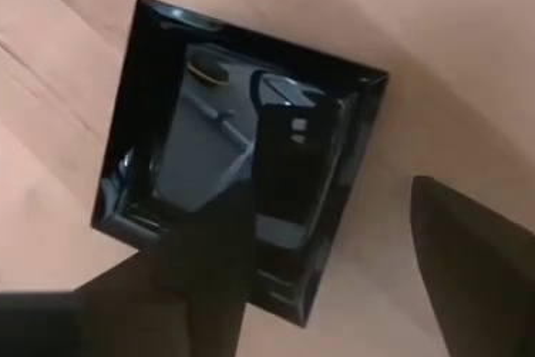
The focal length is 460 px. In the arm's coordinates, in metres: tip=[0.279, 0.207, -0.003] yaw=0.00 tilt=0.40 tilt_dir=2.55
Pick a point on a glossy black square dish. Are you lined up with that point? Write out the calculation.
Glossy black square dish: at (245, 110)
Where the gripper would land: (338, 197)
Gap right in the picture ≈ -0.023 m
Gap up in the picture ≈ 0.020 m
Picture right, in the arm's axes = (cos(yaw), sin(yaw)) = (cos(0.00), sin(0.00)) = (1.000, 0.000)
Picture up, in the arm's axes = (-sin(yaw), cos(yaw)) = (0.000, 1.000)
Move = gap right * picture right + gap up * picture up = -0.023 * (1.000, 0.000) + 0.020 * (0.000, 1.000) = (-0.023, 0.020) m
Goal = tip + move = (0.279, 0.207) + (-0.023, 0.020) = (0.256, 0.227) m
Length of the move = sqrt((-0.023)^2 + 0.020^2) = 0.030 m
Lined up (within 0.02 m)? 0.030 >= 0.02, so no
